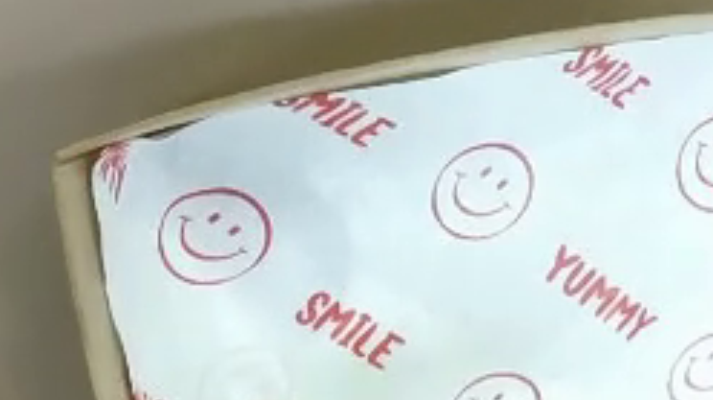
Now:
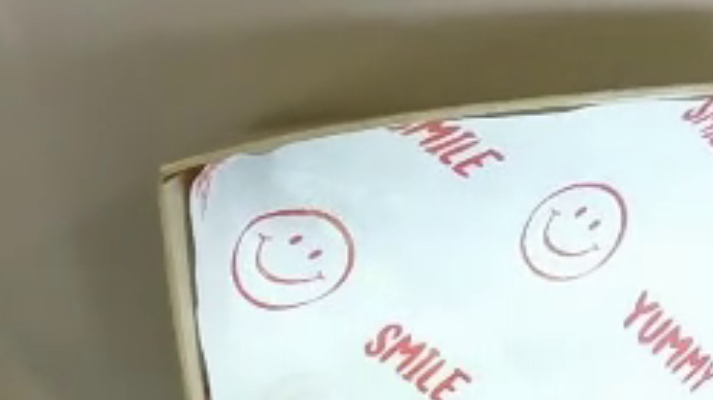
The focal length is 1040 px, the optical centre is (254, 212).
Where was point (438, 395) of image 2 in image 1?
[375, 359]
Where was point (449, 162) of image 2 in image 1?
[346, 133]
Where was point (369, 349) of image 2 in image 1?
[301, 318]
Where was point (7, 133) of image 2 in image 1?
out of view
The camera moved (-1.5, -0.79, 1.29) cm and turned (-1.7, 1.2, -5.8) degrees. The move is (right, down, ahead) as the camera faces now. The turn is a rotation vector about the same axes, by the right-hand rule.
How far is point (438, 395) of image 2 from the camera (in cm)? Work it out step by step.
Same point in image 1: (375, 359)
Lens distortion: small
With the camera's turn undone = (375, 359) rotated by (1.7, -1.2, 5.8) degrees = (339, 338)
Disparity in x = 339 - 438 = -99 px
Pixels from centre = 339 - 254 = 85 px
Depth = (focal length * move right - pixels from centre * move ahead) / disparity = (1040 * (-1.5) - 85 * 1.29) / (-99) = (-1560 - 109.65) / (-99) = -1669.65 / (-99) = 16.9 cm
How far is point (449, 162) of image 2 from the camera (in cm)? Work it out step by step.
Same point in image 1: (346, 133)
Lens distortion: small
With the camera's turn undone = (346, 133) rotated by (1.7, -1.2, 5.8) degrees = (333, 111)
Disparity in x = 333 - 449 = -116 px
Pixels from centre = 333 - 254 = 79 px
Depth = (focal length * move right - pixels from centre * move ahead) / disparity = (1040 * (-1.5) - 79 * 1.29) / (-116) = (-1560 - 101.91) / (-116) = -1661.91 / (-116) = 14.3 cm
